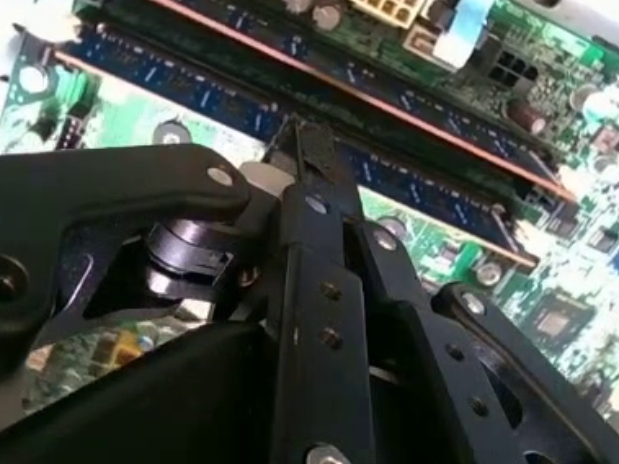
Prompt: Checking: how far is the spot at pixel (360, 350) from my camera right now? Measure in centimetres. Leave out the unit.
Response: 8

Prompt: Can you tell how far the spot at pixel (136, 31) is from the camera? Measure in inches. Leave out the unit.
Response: 7

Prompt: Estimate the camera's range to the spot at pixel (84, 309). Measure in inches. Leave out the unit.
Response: 4

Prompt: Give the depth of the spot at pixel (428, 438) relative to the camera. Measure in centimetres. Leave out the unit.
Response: 8

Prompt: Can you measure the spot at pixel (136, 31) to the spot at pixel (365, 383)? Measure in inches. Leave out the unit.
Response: 5

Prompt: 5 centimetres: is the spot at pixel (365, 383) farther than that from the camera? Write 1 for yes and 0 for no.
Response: 1

